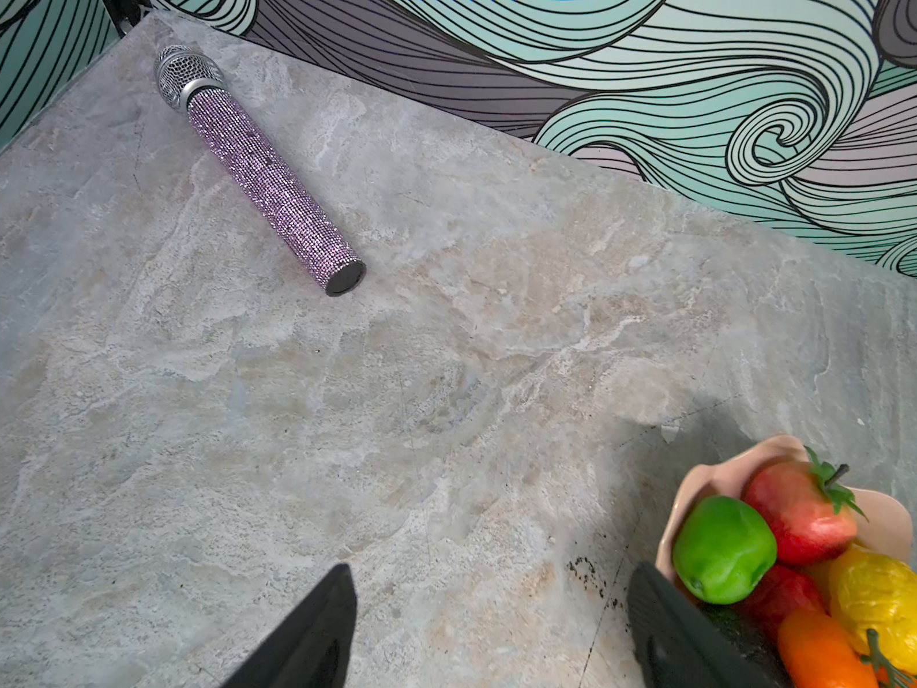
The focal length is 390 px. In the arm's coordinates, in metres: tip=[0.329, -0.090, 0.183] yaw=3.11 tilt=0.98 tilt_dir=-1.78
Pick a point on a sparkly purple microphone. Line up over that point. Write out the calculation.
Sparkly purple microphone: pixel (190, 78)
Spot straight below the gripper: (415, 579)
Offset right in the picture: about -0.211 m
Offset up in the picture: about 0.330 m
Picture right, in the arm's axes = (cos(yaw), sin(yaw)) = (cos(3.11), sin(3.11)) = (-1.000, 0.032)
Picture up, in the arm's axes = (-sin(yaw), cos(yaw)) = (-0.032, -1.000)
Move = offset right * picture right + offset up * picture up = -0.211 * (-1.000, 0.032) + 0.330 * (-0.032, -1.000) = (0.200, -0.337) m
Goal = tip + move = (0.329, -0.090) + (0.200, -0.337) = (0.529, -0.427) m
Length of the move = sqrt(0.200^2 + (-0.337)^2) = 0.392 m
Lined up already (within 0.02 m)? 0.392 >= 0.02, so no
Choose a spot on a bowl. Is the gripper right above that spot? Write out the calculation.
Bowl: pixel (886, 532)
Spot straight below the gripper: (415, 579)
Offset right in the picture: about 0.334 m
Offset up in the picture: about 0.027 m
Picture right, in the arm's axes = (cos(yaw), sin(yaw)) = (cos(3.11), sin(3.11)) = (-1.000, 0.032)
Picture up, in the arm's axes = (-sin(yaw), cos(yaw)) = (-0.032, -1.000)
Move = offset right * picture right + offset up * picture up = 0.334 * (-1.000, 0.032) + 0.027 * (-0.032, -1.000) = (-0.335, -0.016) m
Goal = tip + move = (0.329, -0.090) + (-0.335, -0.016) = (-0.006, -0.106) m
Length of the move = sqrt((-0.335)^2 + (-0.016)^2) = 0.335 m
Lined up (within 0.02 m)? 0.335 >= 0.02, so no
